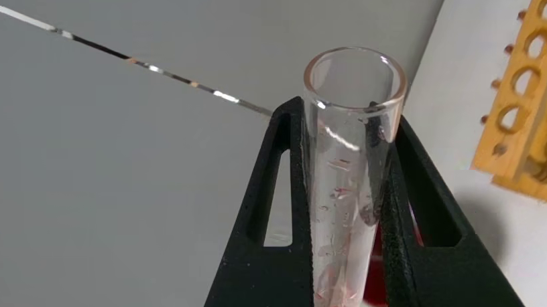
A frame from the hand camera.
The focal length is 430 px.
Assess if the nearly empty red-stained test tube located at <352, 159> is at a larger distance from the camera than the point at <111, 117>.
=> nope
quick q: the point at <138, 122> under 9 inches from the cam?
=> nope
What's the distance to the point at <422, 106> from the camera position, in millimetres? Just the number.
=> 491
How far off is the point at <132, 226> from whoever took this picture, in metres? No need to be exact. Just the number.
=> 0.42
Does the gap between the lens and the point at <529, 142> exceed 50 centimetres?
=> nope
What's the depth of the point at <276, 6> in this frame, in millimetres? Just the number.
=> 424
